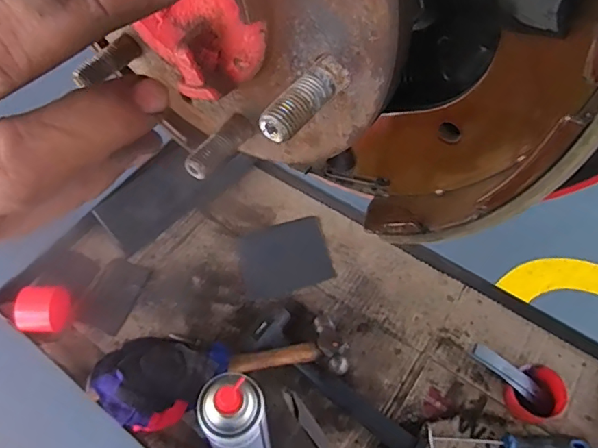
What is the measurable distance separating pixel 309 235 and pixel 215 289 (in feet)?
0.573

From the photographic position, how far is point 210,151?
214 mm

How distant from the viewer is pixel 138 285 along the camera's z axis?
0.768m

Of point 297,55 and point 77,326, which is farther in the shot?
point 77,326

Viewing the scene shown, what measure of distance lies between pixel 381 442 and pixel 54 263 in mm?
553

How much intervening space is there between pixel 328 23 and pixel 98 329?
699 mm

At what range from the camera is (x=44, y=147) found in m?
0.119

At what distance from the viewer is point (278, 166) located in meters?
0.860

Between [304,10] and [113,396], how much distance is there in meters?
0.598

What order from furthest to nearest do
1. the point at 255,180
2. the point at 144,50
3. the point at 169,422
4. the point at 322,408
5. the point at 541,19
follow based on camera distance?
the point at 255,180 → the point at 322,408 → the point at 169,422 → the point at 144,50 → the point at 541,19

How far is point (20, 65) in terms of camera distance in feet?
0.367

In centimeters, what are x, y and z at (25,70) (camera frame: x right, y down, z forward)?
(-6.4, -3.6, 11.4)

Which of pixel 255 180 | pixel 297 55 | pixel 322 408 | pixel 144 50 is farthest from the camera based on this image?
pixel 255 180

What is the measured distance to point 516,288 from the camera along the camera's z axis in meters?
1.647

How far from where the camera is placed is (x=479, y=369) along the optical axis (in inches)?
28.02

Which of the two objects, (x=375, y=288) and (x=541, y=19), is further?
(x=375, y=288)

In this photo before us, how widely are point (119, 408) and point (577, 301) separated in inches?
57.23

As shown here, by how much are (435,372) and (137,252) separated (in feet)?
1.569

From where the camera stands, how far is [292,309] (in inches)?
29.97

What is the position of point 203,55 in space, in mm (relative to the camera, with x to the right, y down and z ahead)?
(-37, -64, 190)

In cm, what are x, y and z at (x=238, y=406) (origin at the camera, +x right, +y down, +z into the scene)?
(-5.8, 17.3, 49.1)

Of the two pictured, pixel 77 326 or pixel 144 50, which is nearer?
pixel 144 50

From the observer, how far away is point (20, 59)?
0.364 feet
